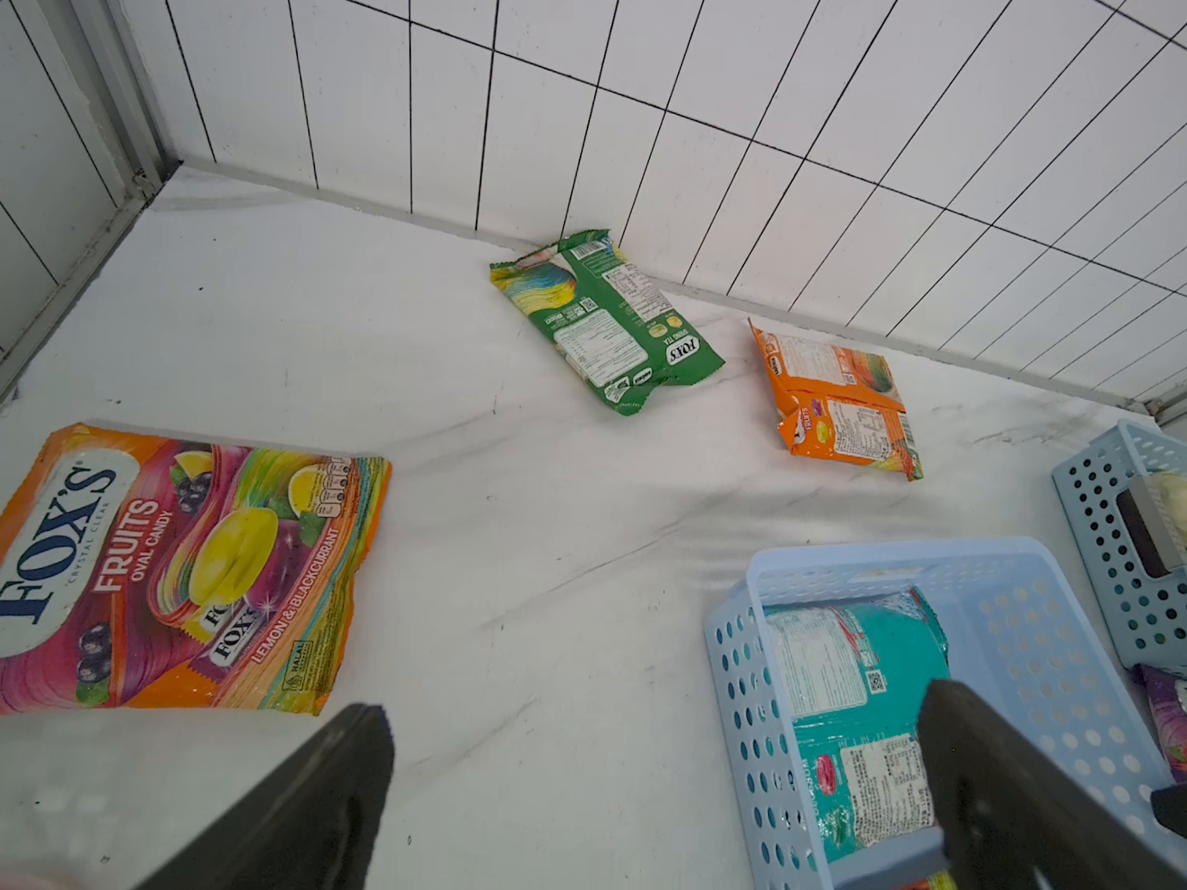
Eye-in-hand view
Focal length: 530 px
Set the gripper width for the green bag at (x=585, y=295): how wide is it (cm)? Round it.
Best guess: 16cm.

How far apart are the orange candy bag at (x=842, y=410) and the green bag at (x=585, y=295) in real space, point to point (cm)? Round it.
roughly 25cm

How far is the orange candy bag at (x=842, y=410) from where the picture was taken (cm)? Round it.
That's 47cm.

